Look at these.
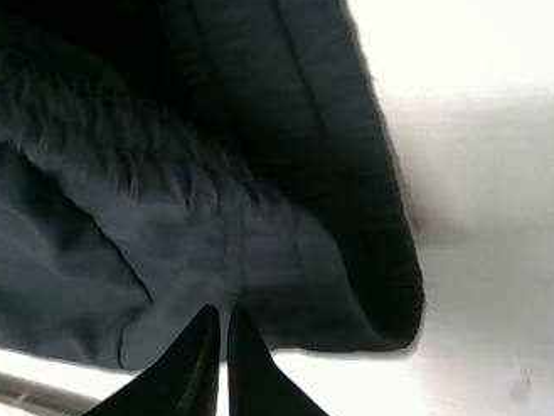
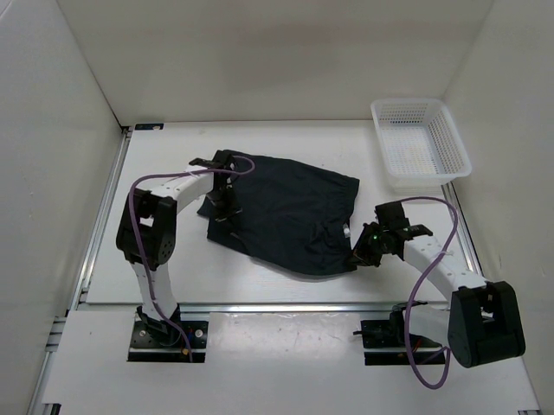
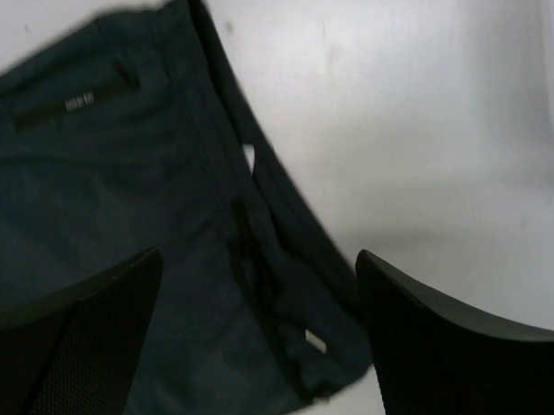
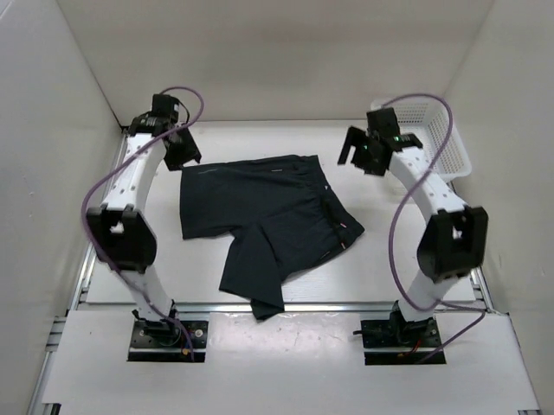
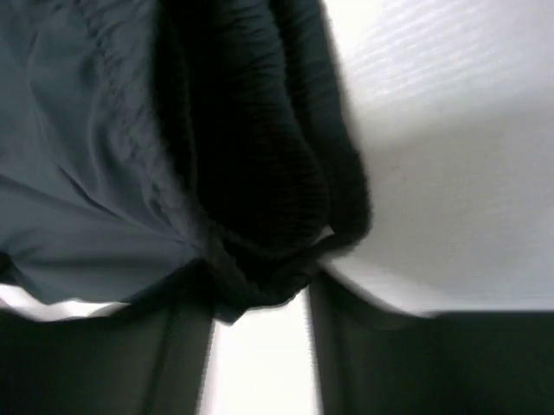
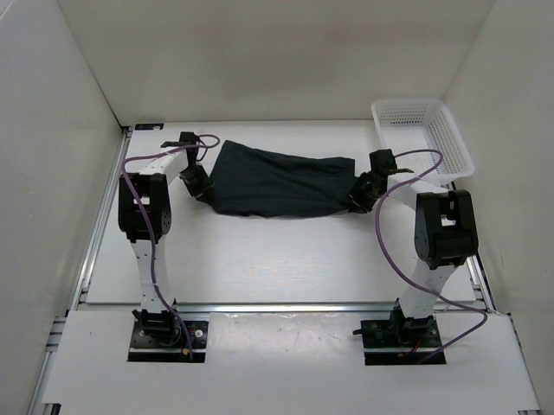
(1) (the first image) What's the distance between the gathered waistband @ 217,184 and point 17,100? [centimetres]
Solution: 4.4 centimeters
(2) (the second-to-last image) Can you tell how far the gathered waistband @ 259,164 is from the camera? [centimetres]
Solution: 12.5 centimeters
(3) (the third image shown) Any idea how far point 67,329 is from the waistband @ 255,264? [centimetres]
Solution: 23.8 centimeters
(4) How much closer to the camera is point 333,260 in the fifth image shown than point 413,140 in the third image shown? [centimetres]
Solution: 11.1 centimeters
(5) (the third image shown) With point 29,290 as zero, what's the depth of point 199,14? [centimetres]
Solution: -11.8 centimeters
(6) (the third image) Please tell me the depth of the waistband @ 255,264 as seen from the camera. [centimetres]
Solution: 31.6 centimeters
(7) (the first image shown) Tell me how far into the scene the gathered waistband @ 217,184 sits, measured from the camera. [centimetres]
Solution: 14.3 centimeters
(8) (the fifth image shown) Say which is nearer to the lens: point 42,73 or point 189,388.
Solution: point 189,388
